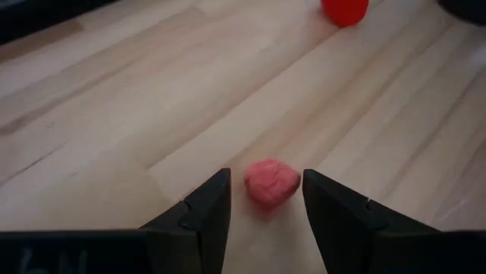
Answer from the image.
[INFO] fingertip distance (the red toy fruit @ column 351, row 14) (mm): 156
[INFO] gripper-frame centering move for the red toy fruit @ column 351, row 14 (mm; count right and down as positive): 72, -82
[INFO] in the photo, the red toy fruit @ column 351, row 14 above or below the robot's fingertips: above
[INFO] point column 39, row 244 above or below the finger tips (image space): below
